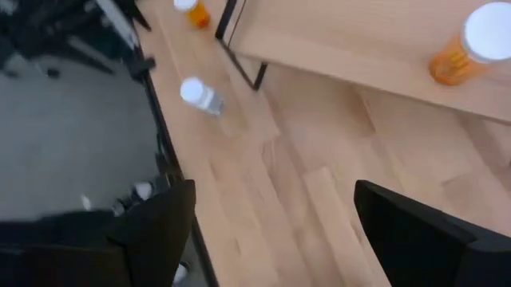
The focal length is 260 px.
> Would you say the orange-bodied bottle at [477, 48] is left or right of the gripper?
right
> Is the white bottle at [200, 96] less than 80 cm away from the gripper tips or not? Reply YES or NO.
YES
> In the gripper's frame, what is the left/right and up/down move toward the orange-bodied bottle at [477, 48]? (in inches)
right: 6.2 in, then up: 2.2 in
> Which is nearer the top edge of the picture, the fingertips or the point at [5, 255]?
the fingertips
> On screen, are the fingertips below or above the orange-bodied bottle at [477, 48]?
below
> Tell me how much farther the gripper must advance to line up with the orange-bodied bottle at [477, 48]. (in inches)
4.4 in
